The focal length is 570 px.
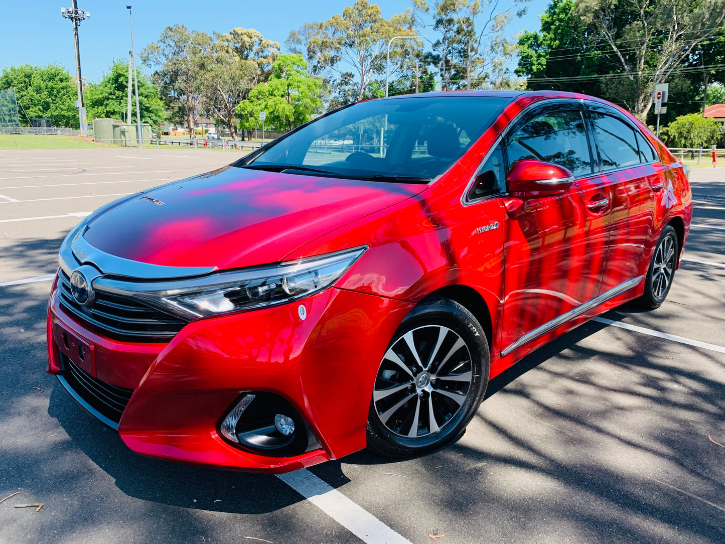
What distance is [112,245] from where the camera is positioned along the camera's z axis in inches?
92.5

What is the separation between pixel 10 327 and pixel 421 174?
3.14 meters

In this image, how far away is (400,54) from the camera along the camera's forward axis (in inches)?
2095

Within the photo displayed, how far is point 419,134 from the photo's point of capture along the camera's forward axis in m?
3.20

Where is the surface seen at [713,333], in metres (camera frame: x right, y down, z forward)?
(2.70, 0.48, 4.36)

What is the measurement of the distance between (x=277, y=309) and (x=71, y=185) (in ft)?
39.7

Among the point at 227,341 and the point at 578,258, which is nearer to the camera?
the point at 227,341

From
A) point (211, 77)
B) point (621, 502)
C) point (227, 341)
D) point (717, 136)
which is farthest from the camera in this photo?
point (211, 77)

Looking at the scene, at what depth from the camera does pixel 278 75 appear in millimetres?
54062

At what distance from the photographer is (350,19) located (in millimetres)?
52406

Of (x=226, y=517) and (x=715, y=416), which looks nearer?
(x=226, y=517)

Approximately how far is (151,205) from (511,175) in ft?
5.79

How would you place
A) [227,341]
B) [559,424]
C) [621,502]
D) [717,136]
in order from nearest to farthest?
[227,341], [621,502], [559,424], [717,136]

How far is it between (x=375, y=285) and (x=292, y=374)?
462 mm

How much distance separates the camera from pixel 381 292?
85.4 inches

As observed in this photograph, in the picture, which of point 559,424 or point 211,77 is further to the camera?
point 211,77

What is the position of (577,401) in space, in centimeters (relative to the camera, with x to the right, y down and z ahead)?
(123, 74, 324)

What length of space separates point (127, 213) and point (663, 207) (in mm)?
3796

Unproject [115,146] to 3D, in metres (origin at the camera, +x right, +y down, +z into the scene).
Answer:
(-17.93, -9.13, 41.06)

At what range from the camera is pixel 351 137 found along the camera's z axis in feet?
11.7

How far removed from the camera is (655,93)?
78.8 feet

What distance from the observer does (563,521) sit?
2.22 m

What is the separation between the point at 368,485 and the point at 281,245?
3.65 ft
